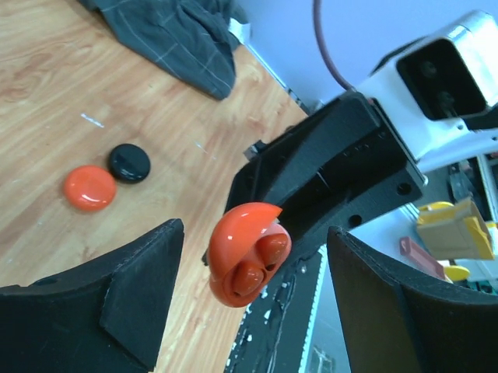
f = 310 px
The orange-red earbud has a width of 0.05 m.
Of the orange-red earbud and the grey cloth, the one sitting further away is the grey cloth.
